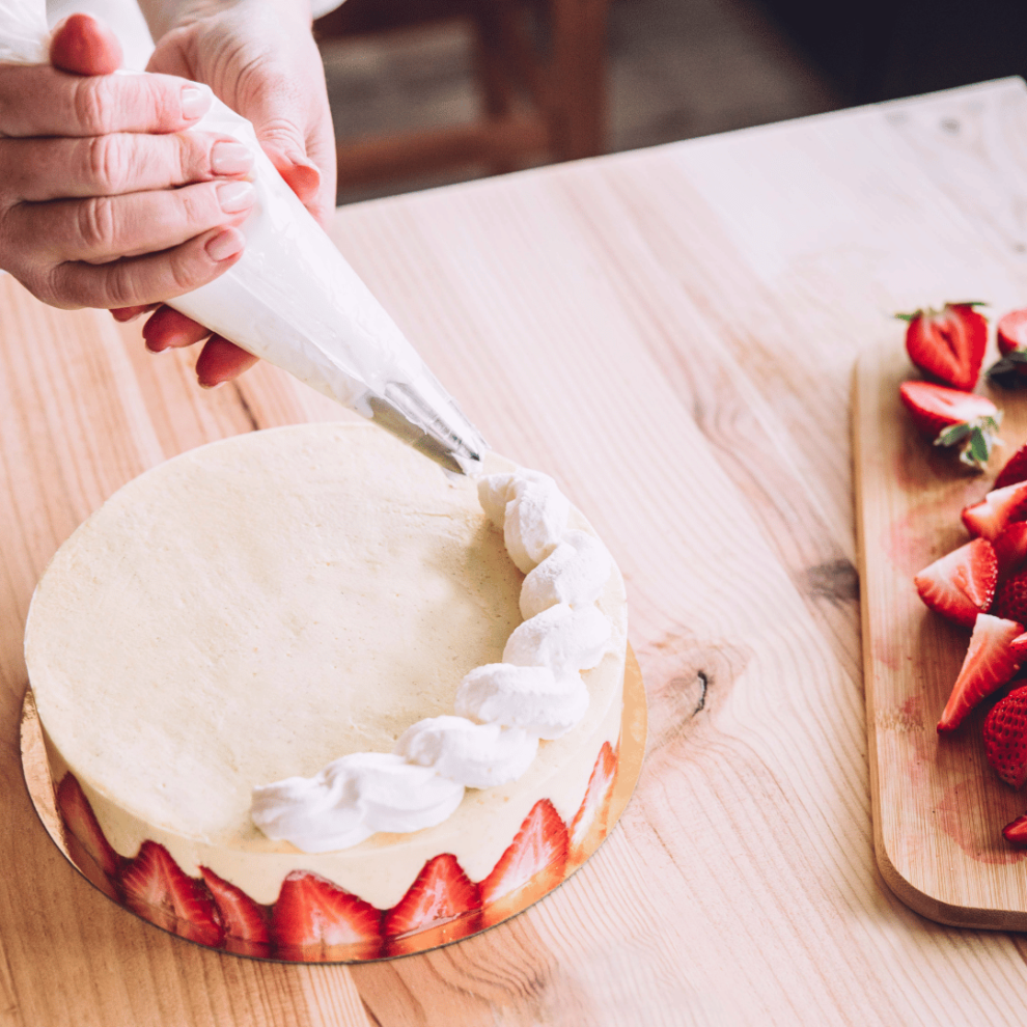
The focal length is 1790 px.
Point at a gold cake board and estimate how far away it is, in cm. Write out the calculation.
Pixel: (617, 801)
Opposite edges: (36, 806), (633, 785)
Size in the image = √((633 − 36)² + (806 − 785)²) = 597 px
Real size ≈ 20.8 cm
Depth = focal length × real size ÷ size in the image = 1790 × 20.8 ÷ 597 = 62.4 cm
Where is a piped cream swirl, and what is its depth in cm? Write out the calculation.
Pixel: (481, 693)
Opposite edges: (335, 849), (600, 544)
Size in the image = √((600 − 335)² + (849 − 544)²) = 404 px
Real size ≈ 12.5 cm
Depth = focal length × real size ÷ size in the image = 1790 × 12.5 ÷ 404 = 55.4 cm
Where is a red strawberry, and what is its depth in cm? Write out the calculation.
Pixel: (527, 865)
Opposite edges: (488, 926), (558, 813)
Size in the image = √((558 − 488)² + (926 − 813)²) = 133 px
Real size ≈ 4.4 cm
Depth = focal length × real size ÷ size in the image = 1790 × 4.4 ÷ 133 = 59.2 cm
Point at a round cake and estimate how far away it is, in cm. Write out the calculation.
Pixel: (329, 693)
Opposite edges: (34, 693), (619, 697)
Size in the image = √((619 − 34)² + (697 − 693)²) = 585 px
Real size ≈ 19.1 cm
Depth = focal length × real size ÷ size in the image = 1790 × 19.1 ÷ 585 = 58.4 cm
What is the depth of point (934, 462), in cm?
73.6
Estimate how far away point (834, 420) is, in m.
0.77
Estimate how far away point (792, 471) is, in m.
0.74
